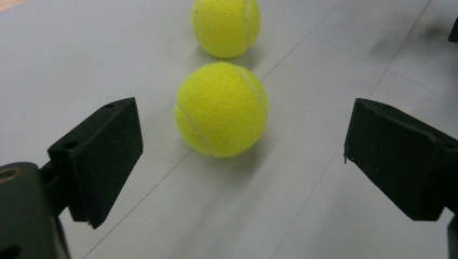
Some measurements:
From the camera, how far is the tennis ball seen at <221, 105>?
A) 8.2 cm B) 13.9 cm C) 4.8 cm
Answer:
B
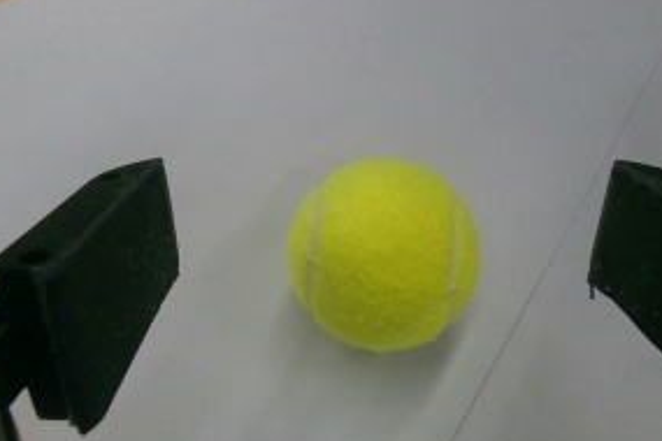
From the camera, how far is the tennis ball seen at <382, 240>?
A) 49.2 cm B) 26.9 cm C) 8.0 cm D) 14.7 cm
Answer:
D
